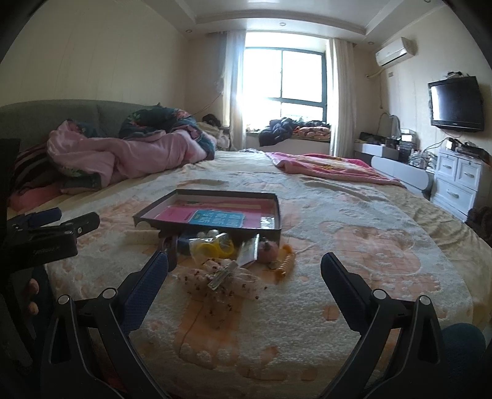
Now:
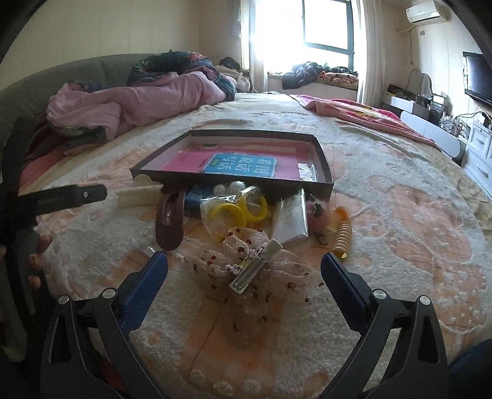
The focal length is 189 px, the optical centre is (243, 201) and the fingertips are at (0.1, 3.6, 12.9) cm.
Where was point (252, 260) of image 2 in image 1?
[221, 272]
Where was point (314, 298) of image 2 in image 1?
[263, 298]
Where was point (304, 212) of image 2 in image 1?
[256, 248]
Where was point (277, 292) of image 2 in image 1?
[237, 291]
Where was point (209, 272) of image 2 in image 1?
[195, 280]
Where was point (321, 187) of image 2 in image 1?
[272, 232]
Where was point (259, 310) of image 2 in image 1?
[225, 300]
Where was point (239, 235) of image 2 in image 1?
[213, 260]
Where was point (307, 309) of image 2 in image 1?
[258, 305]
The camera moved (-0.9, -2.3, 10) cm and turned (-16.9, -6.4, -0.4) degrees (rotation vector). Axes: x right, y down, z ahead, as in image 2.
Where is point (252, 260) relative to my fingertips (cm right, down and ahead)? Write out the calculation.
Same point in image 1: (221, 272)
Lens distortion: too large to triangulate
Estimated depth ≈ 12.9 cm
Right of the camera ≈ 0.6 cm
Down from the camera ≈ 4.2 cm
From the fingertips = (right, down, depth) − fingertips = (0.6, 4.2, 12.9) − (0.1, 3.6, 12.9) = (0.5, 0.6, 0.0) cm
Between the fingers? yes
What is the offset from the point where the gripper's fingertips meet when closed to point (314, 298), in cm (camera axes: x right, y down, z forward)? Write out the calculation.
Same point in image 1: (263, 298)
Lens distortion: noticeable, but triangulation still works here
With the camera's turn undone = (263, 298) rotated by (16.9, 6.4, 0.4) degrees = (281, 236)
Parallax in y = 236 − 298 = -62 px
Pixels from centre = 236 − 201 = 35 px
Depth = (focal length × move down − pixels from centre × move ahead) ÷ parallax = (189 × (-2.3) − 35 × 10) ÷ (-62) = (-434.7 − 350) ÷ (-62) = -784.7 ÷ (-62) = 12.7 cm
Right of the camera ≈ 5.5 cm
Down from the camera ≈ 7.6 cm
From the fingertips = (right, down, depth) − fingertips = (5.5, 7.6, 12.7) − (0.1, 3.6, 12.9) = (5.4, 4.0, -0.2) cm
Between the fingers? no
